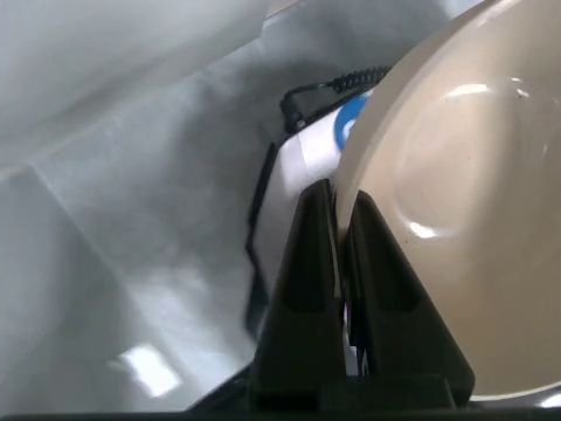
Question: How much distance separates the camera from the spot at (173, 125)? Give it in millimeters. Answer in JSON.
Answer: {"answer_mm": 674}

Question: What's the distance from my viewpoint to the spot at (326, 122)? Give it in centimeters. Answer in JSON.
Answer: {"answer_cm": 49.9}

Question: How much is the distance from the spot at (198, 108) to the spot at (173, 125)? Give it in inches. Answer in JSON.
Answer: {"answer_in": 2.1}

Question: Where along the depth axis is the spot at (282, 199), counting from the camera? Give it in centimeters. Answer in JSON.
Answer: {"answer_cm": 50.7}

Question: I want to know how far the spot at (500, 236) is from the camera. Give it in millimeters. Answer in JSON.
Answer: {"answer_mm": 185}

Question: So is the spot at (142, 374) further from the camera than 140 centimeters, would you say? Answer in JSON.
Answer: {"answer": false}

